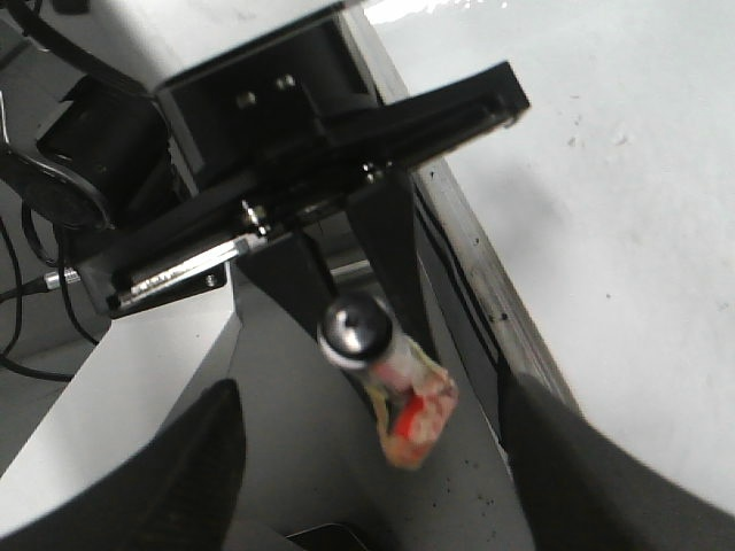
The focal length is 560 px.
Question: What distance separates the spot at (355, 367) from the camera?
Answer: 0.12 m

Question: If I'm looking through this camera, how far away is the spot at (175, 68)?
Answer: 0.15 m

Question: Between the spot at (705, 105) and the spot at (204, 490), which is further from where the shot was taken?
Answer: the spot at (705, 105)

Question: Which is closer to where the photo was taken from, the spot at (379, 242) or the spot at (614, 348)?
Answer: the spot at (379, 242)

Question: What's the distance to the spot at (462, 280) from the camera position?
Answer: 0.31 m

